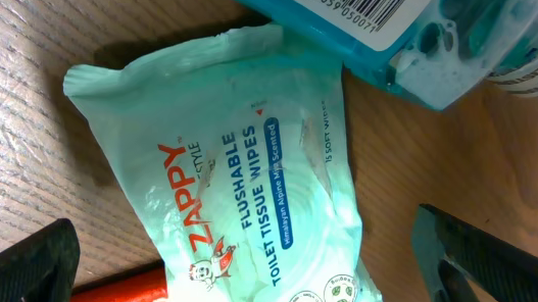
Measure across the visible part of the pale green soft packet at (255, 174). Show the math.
Physical size ≈ 7.0 cm
Endpoints: (128, 196), (346, 160)
Apparent size = sqrt((346 - 128)^2 + (196 - 160)^2) = 221 px
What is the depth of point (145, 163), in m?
0.09
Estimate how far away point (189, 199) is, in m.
0.09
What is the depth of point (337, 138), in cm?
10.7
